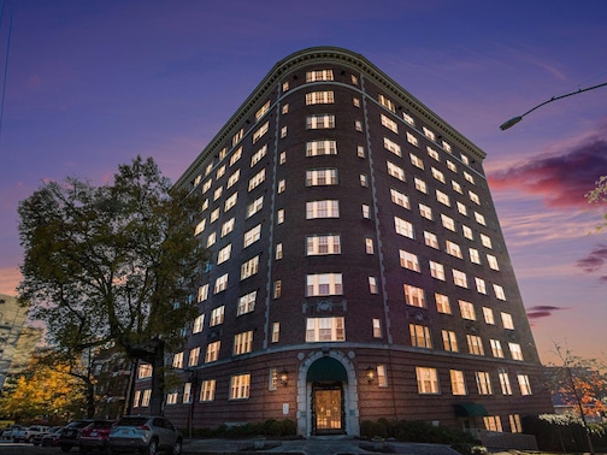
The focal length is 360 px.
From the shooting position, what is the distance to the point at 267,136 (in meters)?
38.3

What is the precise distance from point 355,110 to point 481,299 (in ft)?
75.2

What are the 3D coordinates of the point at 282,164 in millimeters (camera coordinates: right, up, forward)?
(-1879, 5846, 33324)

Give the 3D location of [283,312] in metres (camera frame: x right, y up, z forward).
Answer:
(-1.39, -6.14, 25.80)

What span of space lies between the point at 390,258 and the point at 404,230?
14.3 feet

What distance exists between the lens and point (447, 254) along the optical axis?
34.8 metres

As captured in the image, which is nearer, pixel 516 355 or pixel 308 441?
pixel 308 441

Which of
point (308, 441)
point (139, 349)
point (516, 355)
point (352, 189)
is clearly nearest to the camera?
point (308, 441)

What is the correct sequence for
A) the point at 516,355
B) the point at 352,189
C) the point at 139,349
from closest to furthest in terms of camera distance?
the point at 139,349 → the point at 352,189 → the point at 516,355

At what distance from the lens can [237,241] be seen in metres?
35.6

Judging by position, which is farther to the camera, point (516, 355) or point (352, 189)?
point (516, 355)

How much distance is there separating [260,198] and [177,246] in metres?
11.6

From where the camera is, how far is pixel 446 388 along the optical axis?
26.6 m

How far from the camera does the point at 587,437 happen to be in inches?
1162

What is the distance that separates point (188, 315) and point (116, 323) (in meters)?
4.89

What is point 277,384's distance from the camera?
23.9 m

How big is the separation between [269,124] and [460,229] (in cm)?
2416

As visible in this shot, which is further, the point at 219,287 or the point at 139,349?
the point at 219,287

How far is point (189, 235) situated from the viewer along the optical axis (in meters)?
26.8

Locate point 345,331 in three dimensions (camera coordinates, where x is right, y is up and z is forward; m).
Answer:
(2.88, -7.12, 24.16)

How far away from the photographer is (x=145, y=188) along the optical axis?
26.0 meters

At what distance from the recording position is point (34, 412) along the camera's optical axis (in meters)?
57.1

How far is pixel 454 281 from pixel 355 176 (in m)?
14.3
